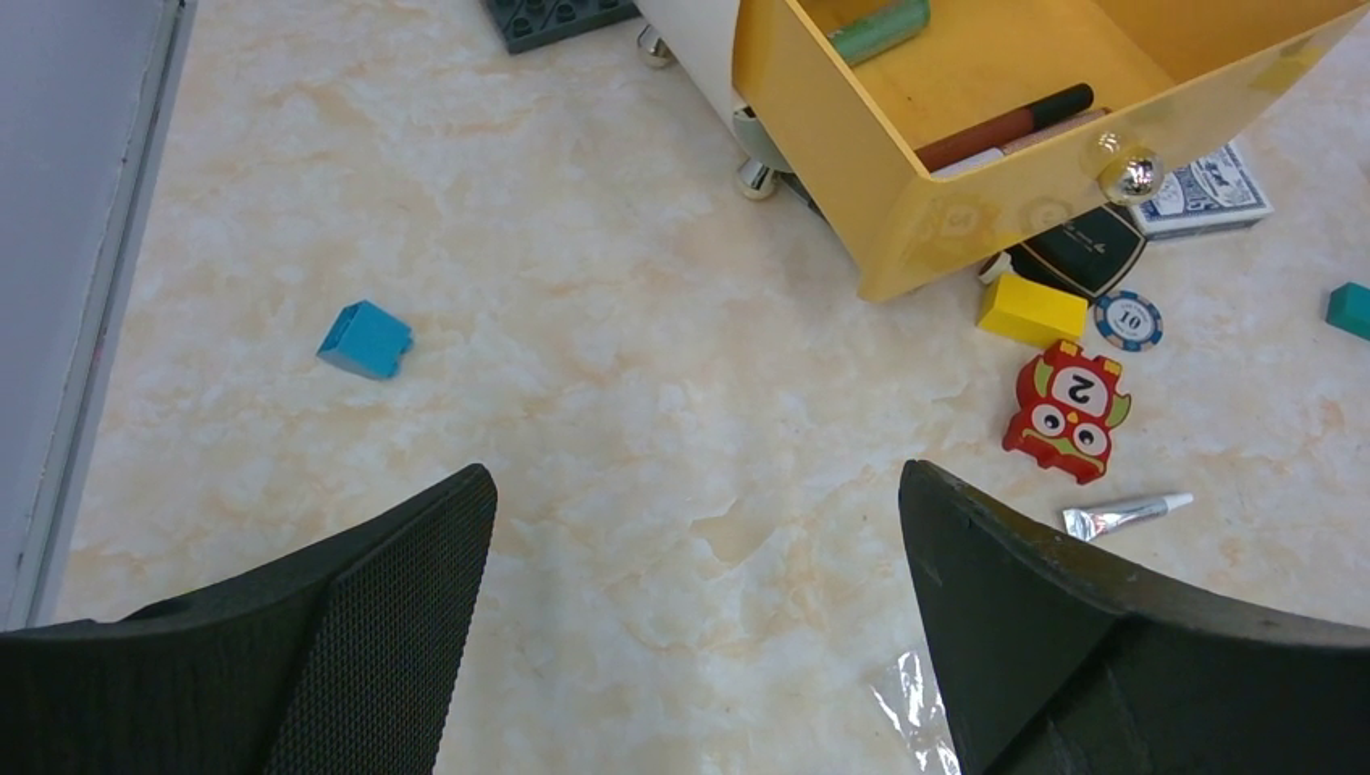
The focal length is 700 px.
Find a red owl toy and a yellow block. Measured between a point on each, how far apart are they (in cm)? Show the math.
Red owl toy: at (1071, 404), depth ≈ 36.9 cm
Yellow block: at (1034, 314), depth ≈ 38.3 cm
Offset across the image ≈ 5.1 cm
Depth offset = 38.3 − 36.9 = 1.4 cm
Straight-line distance = √(offset across the image² + depth offset²) = √(5.1² + 1.4²) = 5.3 cm
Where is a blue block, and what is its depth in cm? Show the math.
Location: (369, 339)
Edges: (334, 324), (399, 359)
Size in pixels = √((399 − 334)² + (359 − 324)²) = 74 px
Physical size ≈ 3.7 cm
Depth = focal length × physical size / size in pixels = 700 × 3.7 / 74 = 35.0 cm
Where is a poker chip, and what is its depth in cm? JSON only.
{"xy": [1130, 323], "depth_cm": 40.7}
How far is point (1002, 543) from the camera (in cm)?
9.9
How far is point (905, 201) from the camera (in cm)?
24.0
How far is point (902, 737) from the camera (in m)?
0.321
